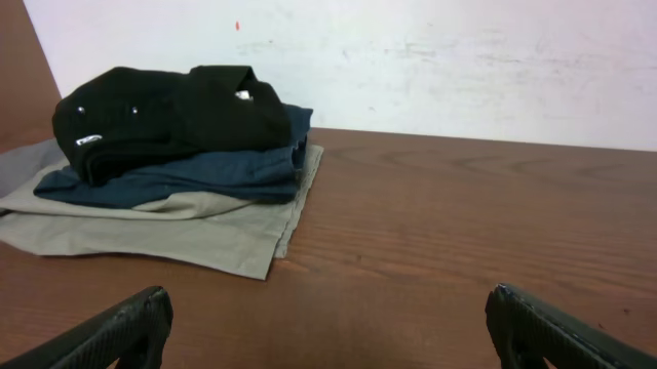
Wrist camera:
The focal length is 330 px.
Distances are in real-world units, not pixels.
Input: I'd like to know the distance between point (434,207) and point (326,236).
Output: About 14.8 cm apart.
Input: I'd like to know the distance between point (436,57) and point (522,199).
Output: About 25.5 cm apart.
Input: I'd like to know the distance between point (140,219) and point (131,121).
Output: About 10.2 cm apart.
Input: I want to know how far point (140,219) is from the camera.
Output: It's 32.8 cm away.
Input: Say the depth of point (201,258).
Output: It's roughly 30.3 cm from the lens.
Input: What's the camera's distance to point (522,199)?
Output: Somewhere near 44.6 cm.
